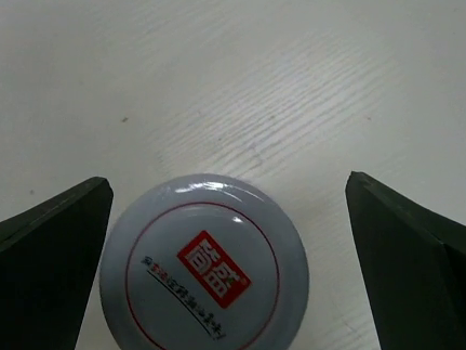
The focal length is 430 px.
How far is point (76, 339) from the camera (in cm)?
11.8
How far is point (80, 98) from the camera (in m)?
0.227
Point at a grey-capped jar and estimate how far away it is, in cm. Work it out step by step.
Location: (204, 282)
Opposite edges: (101, 280), (308, 280)
Size in the image = 308 − 101 = 207 px
Real size ≈ 6.0 cm
Depth = focal length × real size / size in the image = 430 × 6.0 / 207 = 12.5 cm
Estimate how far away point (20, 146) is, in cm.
22.4
